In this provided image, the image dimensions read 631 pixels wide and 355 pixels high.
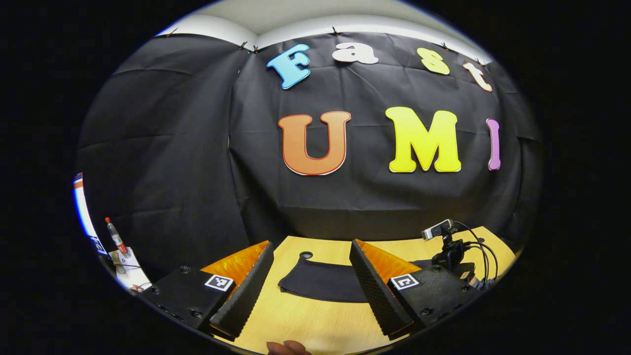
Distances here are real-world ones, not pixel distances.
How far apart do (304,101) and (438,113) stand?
564 millimetres

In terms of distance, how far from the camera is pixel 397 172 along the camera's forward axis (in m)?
0.531

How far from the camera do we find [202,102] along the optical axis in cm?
47.1

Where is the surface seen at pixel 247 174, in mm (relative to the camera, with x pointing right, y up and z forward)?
(-300, 23, 653)

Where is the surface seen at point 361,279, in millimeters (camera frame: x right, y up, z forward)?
(33, -82, 89)

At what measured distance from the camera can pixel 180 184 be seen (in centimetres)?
46.0

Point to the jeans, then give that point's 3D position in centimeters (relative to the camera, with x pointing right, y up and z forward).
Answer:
(320, 283), at (1.6, -36.9, 38.9)

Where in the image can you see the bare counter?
[305, 320]

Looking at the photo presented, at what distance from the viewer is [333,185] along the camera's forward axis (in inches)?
23.69

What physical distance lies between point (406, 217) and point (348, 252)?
11.48 inches

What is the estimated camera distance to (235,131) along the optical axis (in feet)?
1.993

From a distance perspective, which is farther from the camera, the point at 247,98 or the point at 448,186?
the point at 247,98

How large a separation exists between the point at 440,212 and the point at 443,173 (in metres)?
0.191

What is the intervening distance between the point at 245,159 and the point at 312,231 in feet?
1.525

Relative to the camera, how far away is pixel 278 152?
65.2cm

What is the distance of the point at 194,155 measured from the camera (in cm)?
49.5

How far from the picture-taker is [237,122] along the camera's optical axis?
600mm

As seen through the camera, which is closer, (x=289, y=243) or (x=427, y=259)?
(x=427, y=259)

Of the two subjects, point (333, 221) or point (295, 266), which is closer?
point (295, 266)
